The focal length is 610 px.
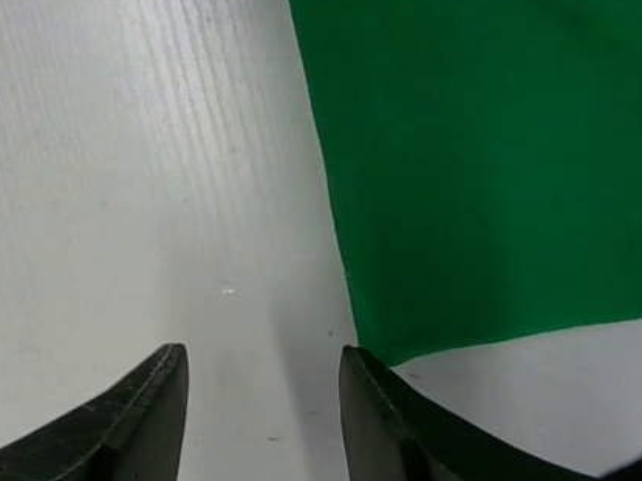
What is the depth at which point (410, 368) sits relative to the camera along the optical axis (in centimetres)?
18.8

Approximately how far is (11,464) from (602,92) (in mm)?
159

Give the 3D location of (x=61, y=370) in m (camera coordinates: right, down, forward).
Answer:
(-0.091, 0.045, 0.204)

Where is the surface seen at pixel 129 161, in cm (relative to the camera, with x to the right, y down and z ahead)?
(-5.9, -2.4, 18.5)

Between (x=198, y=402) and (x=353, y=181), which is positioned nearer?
(x=353, y=181)

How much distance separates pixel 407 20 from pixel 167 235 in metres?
0.093

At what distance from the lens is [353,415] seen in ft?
0.423

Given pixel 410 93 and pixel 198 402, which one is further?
pixel 198 402

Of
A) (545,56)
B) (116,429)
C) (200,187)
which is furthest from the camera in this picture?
(200,187)

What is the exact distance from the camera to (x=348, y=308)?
18.7 cm

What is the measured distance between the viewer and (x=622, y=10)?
0.160 metres

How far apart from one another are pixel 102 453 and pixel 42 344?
0.465 ft

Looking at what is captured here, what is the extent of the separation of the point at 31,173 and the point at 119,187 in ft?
0.101

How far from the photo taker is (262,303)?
0.190 m

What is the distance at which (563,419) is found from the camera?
0.612 ft

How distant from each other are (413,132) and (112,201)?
0.309 ft

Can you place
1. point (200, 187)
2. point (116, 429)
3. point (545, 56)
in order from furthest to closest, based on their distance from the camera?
point (200, 187) > point (545, 56) > point (116, 429)

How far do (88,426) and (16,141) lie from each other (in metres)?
0.133

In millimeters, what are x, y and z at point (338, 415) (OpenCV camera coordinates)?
(5, 56, 195)

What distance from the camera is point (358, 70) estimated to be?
6.61 inches

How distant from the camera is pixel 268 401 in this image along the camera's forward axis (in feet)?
0.645

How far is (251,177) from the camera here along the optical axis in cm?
18.2

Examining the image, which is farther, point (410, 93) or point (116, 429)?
point (410, 93)
